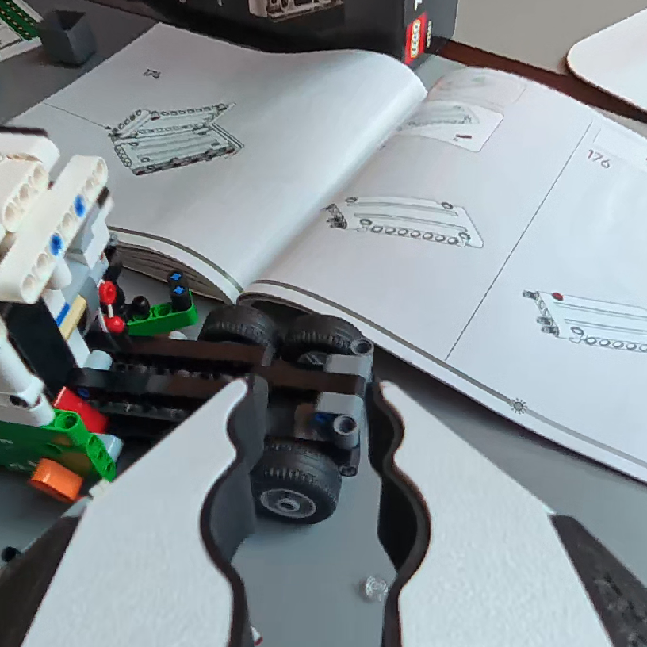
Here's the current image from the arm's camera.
Who is nearer to the camera, the spot at (143, 105) or the spot at (318, 151)?
Answer:
spot at (318, 151)
How far is the spot at (515, 105) from where the picture was taken (centimetres)? A rough figure will do. Digits only.
Answer:
33
So is the spot at (369, 12) further from the camera than 94 cm, would you say? (yes/no)
Answer:
no
distance camera the spot at (73, 50)
Give it in centimetres. A rough figure will do. Digits only.
Answer:
42
What's the distance between the spot at (515, 105) and the spot at (318, 151) (centimetres)? A rough figure will do. Digits only.
Answer:
9
Depth reading at the spot at (383, 388) (centimetres)? A rough figure will do. Digits only.
Answer:
13
